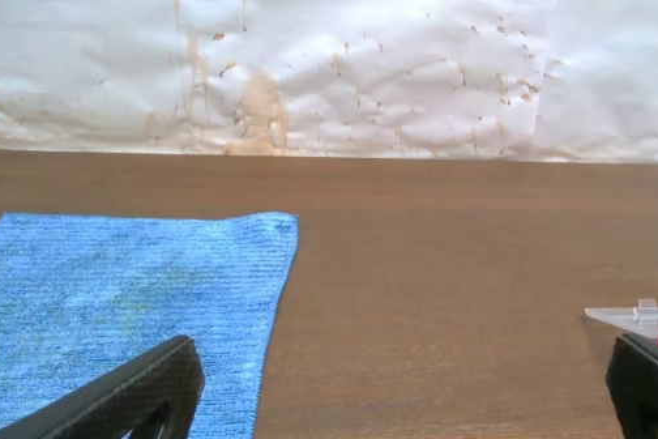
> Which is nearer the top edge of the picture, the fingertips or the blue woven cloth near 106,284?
the blue woven cloth near 106,284
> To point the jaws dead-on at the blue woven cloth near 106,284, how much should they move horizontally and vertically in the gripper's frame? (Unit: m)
0.261 left; 0.147 down
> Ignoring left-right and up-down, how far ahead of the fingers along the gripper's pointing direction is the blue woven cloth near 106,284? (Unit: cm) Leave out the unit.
20.4
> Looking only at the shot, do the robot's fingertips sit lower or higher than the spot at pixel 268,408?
higher
